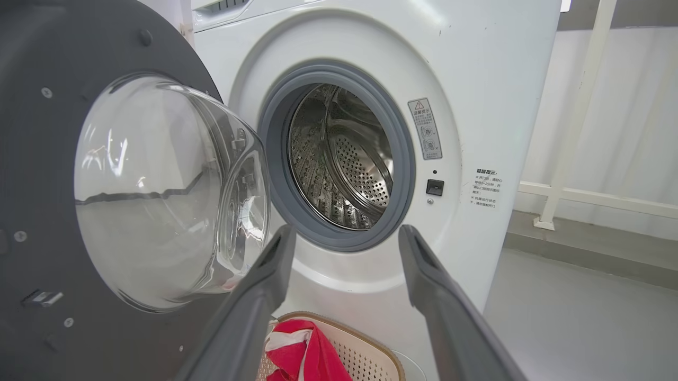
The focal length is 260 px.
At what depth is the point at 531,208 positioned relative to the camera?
102.6 centimetres

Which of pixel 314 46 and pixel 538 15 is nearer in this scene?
pixel 538 15

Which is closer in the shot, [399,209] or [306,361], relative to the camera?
[399,209]

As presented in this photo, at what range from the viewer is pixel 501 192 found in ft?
0.986

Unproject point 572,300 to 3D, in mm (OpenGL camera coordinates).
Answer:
(722, -340, -756)

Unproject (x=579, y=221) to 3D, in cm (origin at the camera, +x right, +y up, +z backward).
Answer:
(101.4, -13.2, -103.6)

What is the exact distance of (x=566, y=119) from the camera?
0.875 meters

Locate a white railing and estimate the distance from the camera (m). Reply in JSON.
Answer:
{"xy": [577, 106], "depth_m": 0.798}

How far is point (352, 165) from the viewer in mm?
797

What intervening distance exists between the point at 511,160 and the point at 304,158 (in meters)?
0.474

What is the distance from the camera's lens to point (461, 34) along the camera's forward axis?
275 millimetres

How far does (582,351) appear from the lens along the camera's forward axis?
593mm

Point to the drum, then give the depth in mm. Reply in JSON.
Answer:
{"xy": [344, 164], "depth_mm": 799}

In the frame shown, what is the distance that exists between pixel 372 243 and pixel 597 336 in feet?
2.300

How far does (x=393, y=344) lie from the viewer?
0.470 metres

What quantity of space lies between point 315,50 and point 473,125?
0.252 metres

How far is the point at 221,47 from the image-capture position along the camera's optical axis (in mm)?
479

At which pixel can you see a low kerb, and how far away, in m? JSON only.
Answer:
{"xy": [582, 248], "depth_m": 0.914}

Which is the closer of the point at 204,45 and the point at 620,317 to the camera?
the point at 204,45

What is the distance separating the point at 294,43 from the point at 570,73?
3.207 ft
